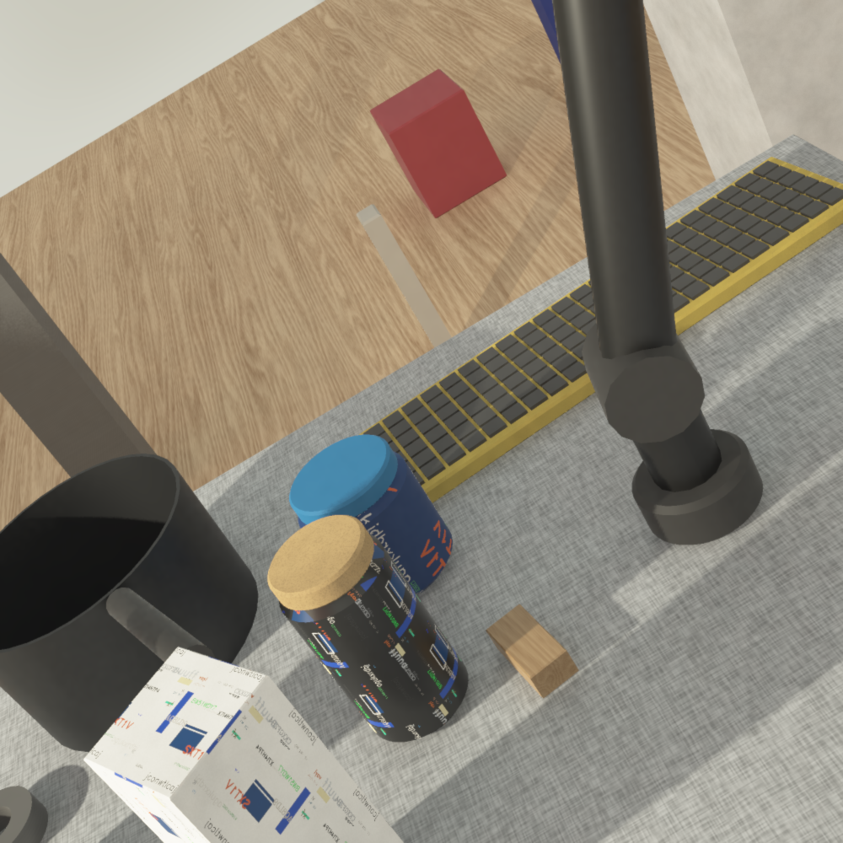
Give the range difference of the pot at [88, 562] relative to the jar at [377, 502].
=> The pot at [88, 562] is farther by 20.3 centimeters.
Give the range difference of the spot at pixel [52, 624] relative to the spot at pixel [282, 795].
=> The spot at pixel [52, 624] is farther by 44.0 centimeters.
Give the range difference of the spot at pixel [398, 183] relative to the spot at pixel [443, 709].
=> The spot at pixel [398, 183] is farther by 257.9 centimeters.
